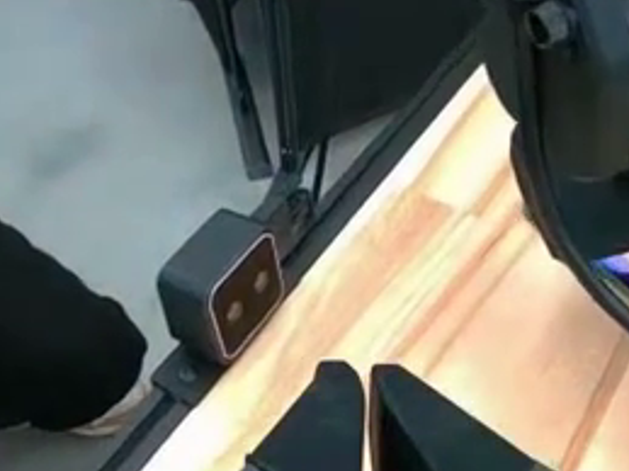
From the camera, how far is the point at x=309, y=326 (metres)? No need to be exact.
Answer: approximately 0.35m
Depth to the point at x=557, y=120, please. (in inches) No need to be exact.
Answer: approximately 8in
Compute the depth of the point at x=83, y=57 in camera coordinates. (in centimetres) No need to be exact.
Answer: approximately 195cm
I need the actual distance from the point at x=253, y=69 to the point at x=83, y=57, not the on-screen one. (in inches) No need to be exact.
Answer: approximately 18in
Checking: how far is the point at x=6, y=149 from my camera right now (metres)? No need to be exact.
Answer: approximately 1.72m
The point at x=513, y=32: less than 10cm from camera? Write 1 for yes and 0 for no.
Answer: 0
